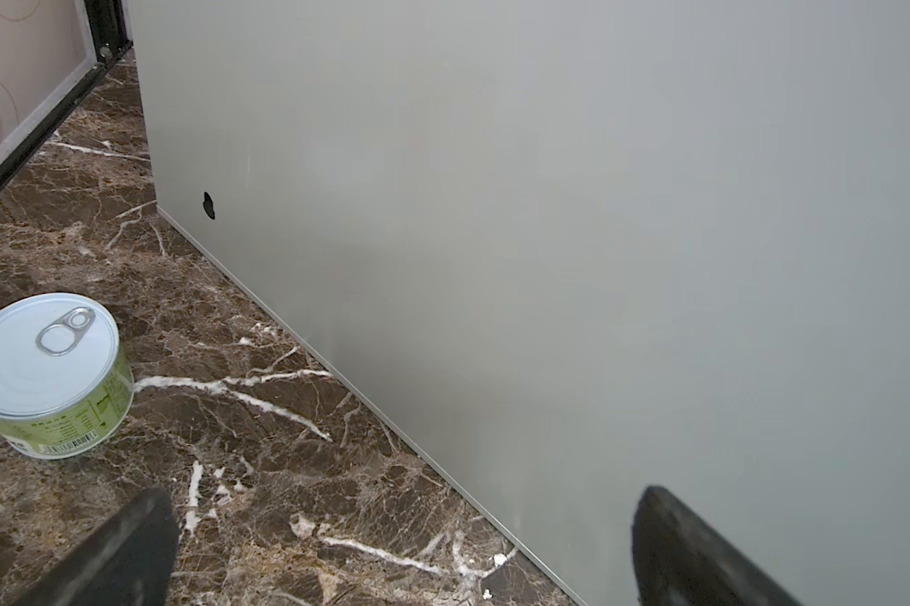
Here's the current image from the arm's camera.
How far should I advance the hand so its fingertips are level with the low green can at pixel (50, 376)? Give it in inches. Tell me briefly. I'd say 5.8 in.
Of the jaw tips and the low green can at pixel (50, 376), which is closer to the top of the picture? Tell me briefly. The low green can at pixel (50, 376) is nearer the top of the picture than the jaw tips.
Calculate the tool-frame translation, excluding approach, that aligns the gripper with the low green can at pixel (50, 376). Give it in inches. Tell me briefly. Shift 7.7 in left and 3.5 in down.
